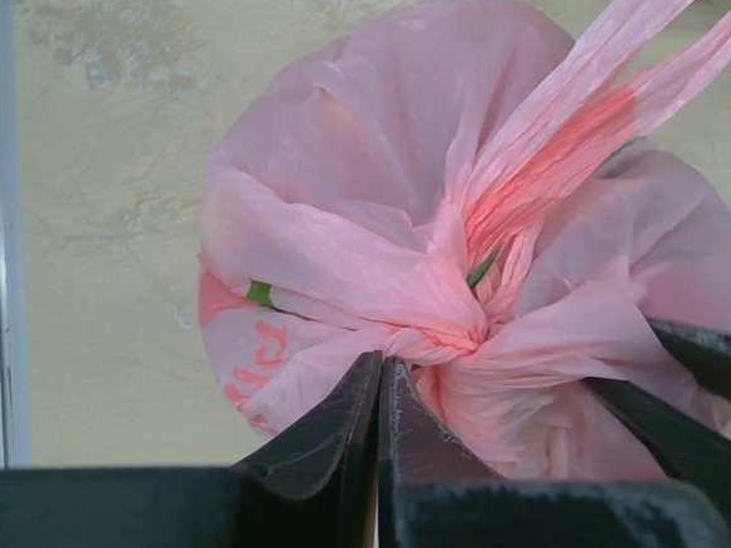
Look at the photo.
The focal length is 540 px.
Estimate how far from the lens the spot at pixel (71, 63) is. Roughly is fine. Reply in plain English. Somewhere near 349 millimetres.
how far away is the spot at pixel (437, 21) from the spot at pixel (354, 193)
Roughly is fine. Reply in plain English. Somewhere around 72 millimetres.
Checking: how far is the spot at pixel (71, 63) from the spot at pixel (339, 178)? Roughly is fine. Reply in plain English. The distance is about 267 millimetres.
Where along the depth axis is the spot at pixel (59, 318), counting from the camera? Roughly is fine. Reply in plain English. That's 350 millimetres.
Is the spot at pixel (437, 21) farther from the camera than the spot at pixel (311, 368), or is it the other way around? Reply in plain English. The spot at pixel (437, 21), I'd say.
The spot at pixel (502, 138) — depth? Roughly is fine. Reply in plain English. The spot at pixel (502, 138) sits about 152 millimetres away.
